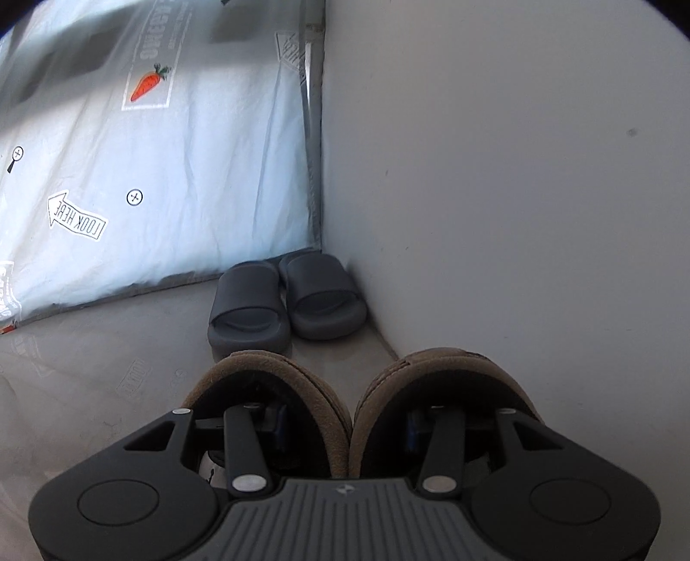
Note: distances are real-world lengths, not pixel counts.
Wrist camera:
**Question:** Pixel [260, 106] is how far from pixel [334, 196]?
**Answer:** approximately 19.8 cm

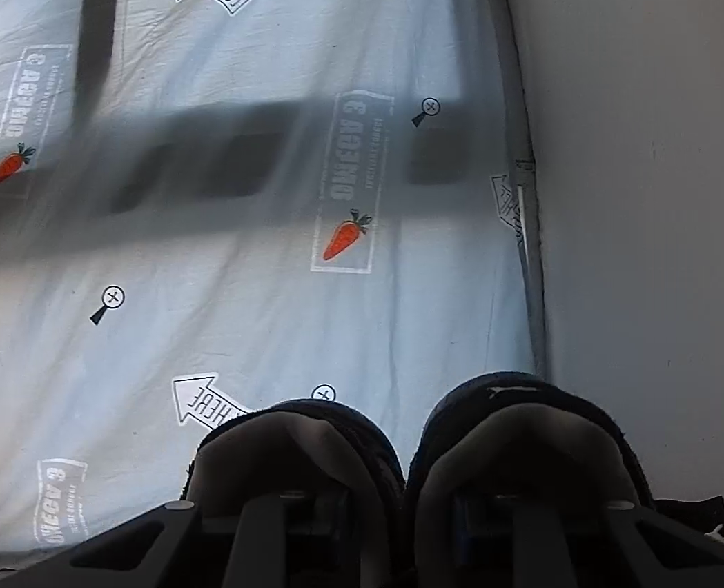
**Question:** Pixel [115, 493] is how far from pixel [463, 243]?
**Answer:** approximately 55.5 cm

